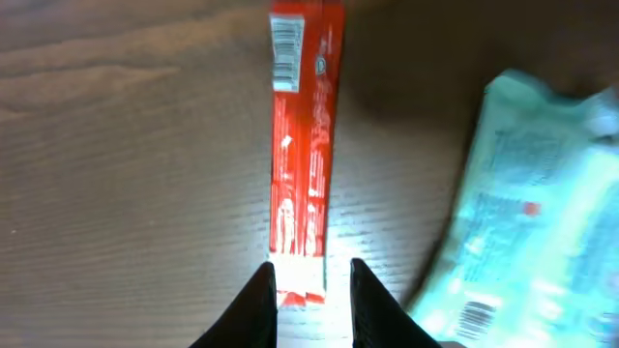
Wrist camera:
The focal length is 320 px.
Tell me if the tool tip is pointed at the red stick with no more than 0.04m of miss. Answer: Yes.
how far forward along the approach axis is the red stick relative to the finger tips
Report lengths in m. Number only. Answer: 0.075
